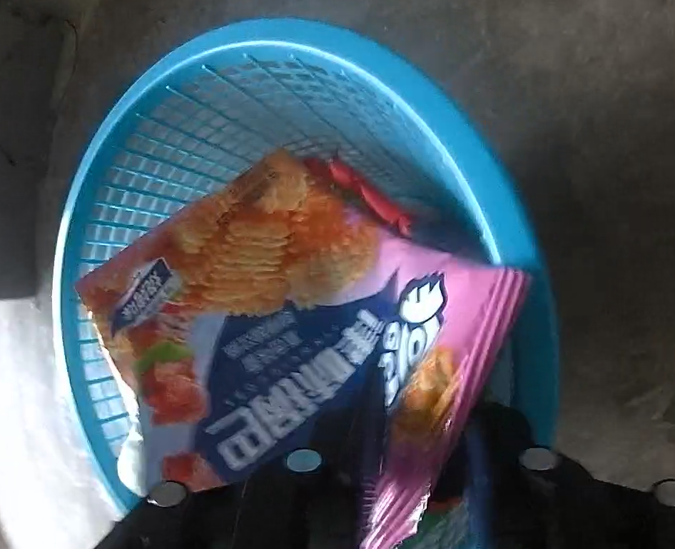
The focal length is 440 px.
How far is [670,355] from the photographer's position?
8.27 inches

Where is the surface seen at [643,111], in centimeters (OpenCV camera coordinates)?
(19.0, -10.7, 21.7)

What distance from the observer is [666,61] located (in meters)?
0.20

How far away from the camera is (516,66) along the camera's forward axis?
0.26 metres

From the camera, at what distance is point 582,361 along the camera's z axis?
23.9 cm

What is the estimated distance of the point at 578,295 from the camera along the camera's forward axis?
0.790ft

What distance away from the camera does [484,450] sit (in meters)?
0.08

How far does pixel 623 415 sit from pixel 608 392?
1.9cm

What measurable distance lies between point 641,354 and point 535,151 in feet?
0.48

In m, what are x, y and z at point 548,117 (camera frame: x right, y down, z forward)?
(0.134, -0.104, 0.250)

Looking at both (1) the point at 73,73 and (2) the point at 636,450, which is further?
(1) the point at 73,73

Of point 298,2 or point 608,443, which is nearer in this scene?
point 608,443

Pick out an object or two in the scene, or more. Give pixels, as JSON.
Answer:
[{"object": "basket", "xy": [298, 37]}]

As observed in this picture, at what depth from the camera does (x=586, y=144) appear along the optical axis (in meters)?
0.24

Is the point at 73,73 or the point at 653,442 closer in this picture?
the point at 653,442

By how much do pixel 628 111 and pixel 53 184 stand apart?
76.5cm

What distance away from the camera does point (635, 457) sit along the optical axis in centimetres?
21.8

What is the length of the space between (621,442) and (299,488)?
25.1 centimetres
